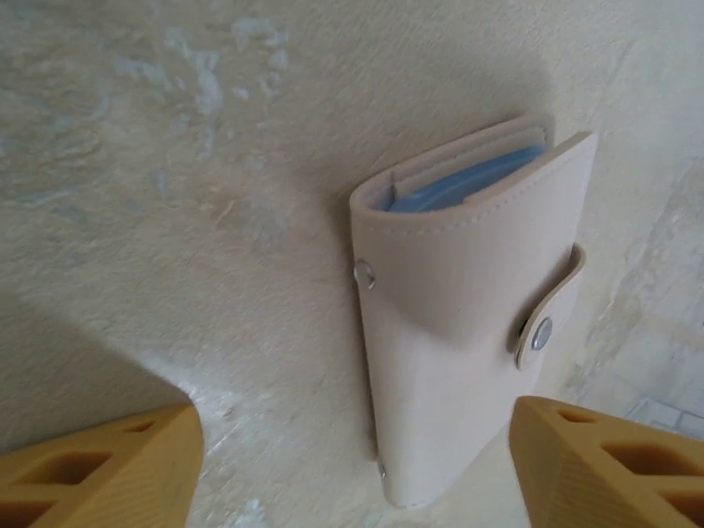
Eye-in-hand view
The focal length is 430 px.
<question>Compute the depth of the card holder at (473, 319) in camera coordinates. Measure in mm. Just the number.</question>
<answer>102</answer>
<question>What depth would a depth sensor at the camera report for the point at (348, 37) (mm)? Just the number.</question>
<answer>81</answer>
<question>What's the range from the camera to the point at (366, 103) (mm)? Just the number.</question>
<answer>90</answer>
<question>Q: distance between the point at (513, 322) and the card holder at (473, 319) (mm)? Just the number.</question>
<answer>22</answer>
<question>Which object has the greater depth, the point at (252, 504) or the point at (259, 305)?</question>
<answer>point at (252, 504)</answer>
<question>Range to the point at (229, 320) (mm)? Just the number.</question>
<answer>89</answer>
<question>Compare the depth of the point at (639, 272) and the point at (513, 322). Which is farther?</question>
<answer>point at (639, 272)</answer>
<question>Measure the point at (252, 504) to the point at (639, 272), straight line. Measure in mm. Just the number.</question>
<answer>242</answer>
